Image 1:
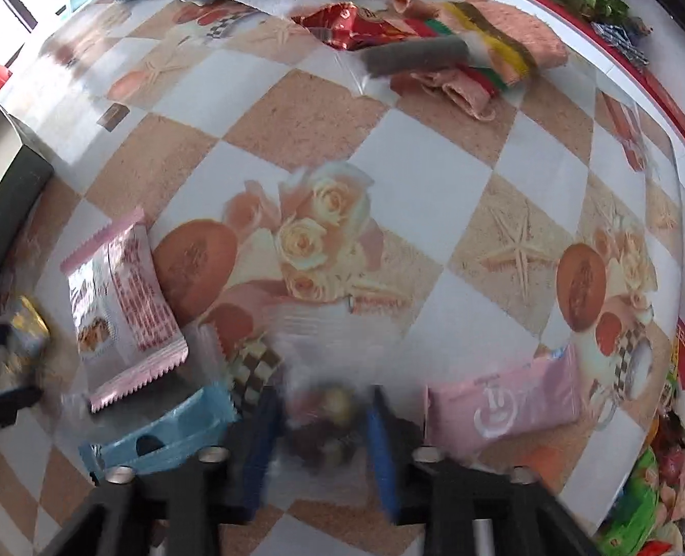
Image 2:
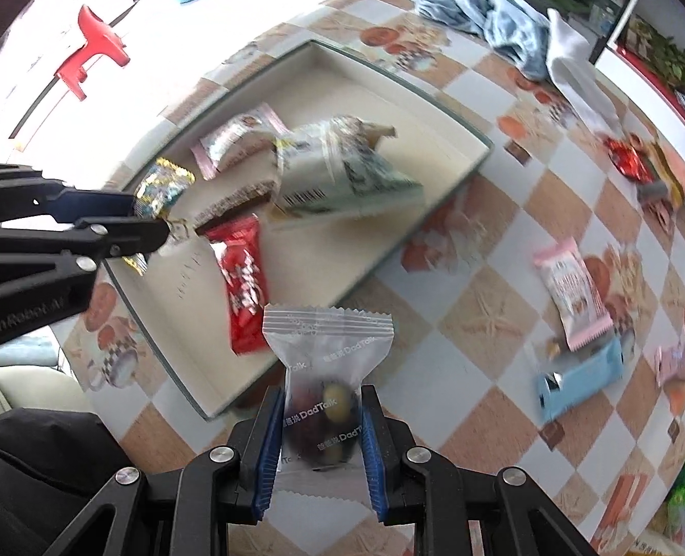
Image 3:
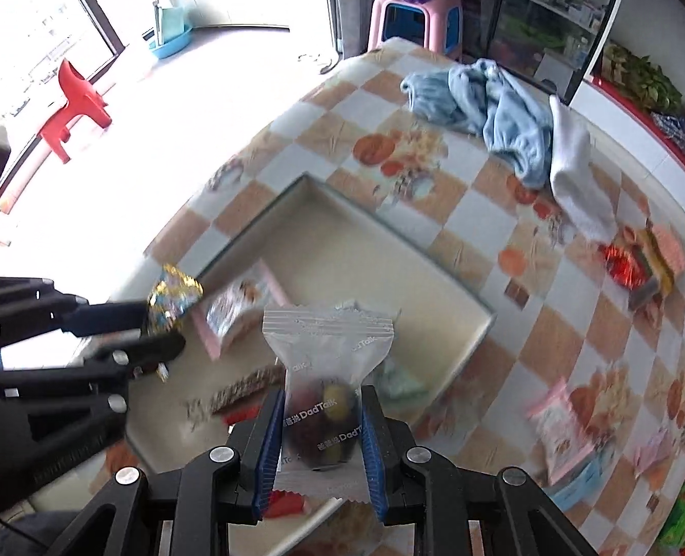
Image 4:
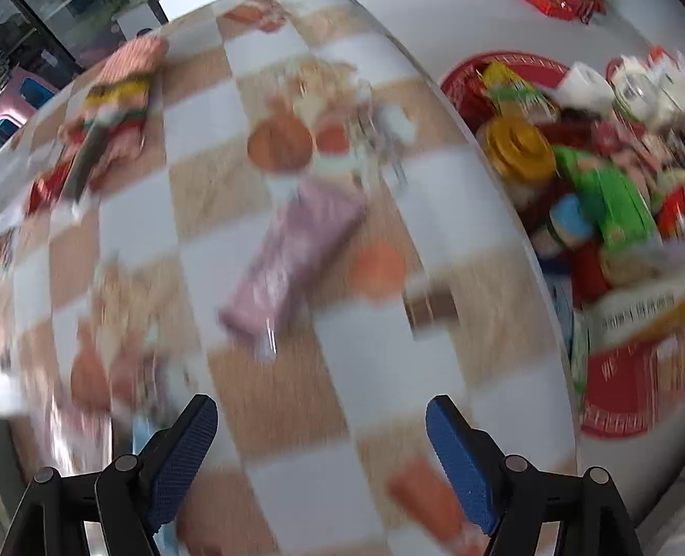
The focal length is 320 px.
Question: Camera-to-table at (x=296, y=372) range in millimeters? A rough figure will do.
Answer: Roughly 157 millimetres.

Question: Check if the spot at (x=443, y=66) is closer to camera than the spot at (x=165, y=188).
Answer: No.

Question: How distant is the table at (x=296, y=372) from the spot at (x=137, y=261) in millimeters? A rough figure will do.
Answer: Roughly 124 millimetres.

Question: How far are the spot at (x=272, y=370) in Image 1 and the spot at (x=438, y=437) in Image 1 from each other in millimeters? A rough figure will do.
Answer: Roughly 72 millimetres.

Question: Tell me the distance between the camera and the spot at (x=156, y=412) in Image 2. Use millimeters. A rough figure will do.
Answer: Roughly 210 millimetres.

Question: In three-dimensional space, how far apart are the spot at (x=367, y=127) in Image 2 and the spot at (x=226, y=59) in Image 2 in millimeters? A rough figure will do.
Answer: Roughly 240 millimetres.

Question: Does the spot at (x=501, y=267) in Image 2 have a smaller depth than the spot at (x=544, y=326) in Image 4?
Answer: No.

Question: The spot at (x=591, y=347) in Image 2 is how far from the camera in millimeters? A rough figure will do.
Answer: Roughly 200 millimetres.

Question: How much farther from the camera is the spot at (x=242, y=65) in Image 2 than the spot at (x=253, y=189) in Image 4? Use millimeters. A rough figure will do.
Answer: 106 millimetres.

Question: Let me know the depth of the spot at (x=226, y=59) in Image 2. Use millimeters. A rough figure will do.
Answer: Roughly 292 millimetres.

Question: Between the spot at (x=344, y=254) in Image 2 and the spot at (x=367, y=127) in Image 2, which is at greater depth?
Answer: The spot at (x=344, y=254) in Image 2.

